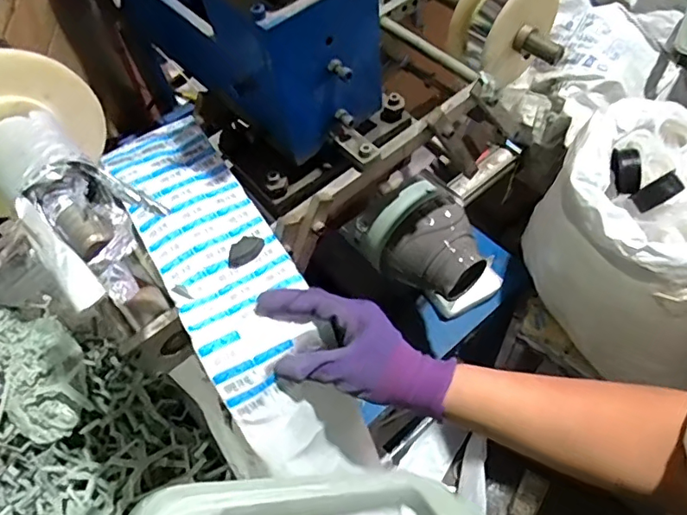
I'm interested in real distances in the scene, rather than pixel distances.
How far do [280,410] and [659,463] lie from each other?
307 mm

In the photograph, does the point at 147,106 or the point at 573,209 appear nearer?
the point at 573,209

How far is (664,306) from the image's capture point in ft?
2.381

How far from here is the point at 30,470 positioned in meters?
0.815

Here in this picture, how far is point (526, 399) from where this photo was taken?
16.93 inches

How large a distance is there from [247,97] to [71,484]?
0.629 m

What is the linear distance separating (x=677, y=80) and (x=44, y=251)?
1.173 metres

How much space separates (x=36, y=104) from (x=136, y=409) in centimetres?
54.2

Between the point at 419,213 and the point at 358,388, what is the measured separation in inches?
13.51

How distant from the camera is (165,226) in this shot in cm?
51.4

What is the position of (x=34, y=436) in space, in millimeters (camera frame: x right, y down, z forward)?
(-463, 269, 813)

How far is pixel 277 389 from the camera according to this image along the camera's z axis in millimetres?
467

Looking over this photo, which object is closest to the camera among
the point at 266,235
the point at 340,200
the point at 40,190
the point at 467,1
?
the point at 40,190

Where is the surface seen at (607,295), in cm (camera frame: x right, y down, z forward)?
(40.2, 5.9, 78.3)

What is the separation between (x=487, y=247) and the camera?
1.029 metres

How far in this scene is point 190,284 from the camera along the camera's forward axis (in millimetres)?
481

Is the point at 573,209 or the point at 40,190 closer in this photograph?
the point at 40,190

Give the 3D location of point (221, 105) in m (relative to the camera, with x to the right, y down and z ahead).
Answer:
(-0.140, -0.175, 0.616)

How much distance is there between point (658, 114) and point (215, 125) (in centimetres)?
70.2

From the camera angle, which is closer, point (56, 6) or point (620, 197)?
point (56, 6)

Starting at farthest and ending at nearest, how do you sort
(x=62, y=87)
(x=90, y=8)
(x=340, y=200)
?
(x=90, y=8) → (x=340, y=200) → (x=62, y=87)

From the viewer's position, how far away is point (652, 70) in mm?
1017

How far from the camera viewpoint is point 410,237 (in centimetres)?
71.0
